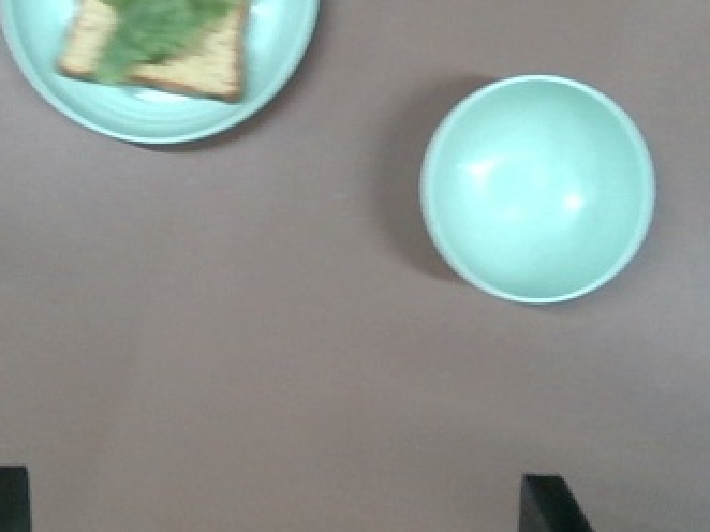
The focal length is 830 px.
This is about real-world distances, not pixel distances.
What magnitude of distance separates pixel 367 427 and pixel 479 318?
0.336 ft

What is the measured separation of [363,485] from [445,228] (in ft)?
0.593

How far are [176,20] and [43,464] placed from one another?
302 millimetres

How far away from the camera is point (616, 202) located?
20.33 inches

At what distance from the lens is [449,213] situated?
1.716 feet

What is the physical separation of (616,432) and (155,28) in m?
0.393

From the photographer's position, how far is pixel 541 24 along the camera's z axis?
0.540 m

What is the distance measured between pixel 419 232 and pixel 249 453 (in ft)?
0.600

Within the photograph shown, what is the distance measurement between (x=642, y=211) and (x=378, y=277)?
16.9 centimetres

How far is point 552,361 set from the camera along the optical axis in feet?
1.825

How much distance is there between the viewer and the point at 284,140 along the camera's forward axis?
21.29 inches

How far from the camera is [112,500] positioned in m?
0.555

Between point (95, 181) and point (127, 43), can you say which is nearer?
point (127, 43)

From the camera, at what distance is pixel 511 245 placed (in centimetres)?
53.6

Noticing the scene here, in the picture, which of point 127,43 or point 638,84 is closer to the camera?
point 127,43

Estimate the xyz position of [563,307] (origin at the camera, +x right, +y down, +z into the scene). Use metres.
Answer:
(0.136, 0.027, 0.554)

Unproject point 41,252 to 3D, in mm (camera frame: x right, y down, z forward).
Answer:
(-207, -9, 542)

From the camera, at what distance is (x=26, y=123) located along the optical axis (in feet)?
1.756

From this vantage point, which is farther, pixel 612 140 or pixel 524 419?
pixel 524 419

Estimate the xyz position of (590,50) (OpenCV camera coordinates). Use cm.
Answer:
(15.5, -14.2, 54.2)

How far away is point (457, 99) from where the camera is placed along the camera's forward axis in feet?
1.778
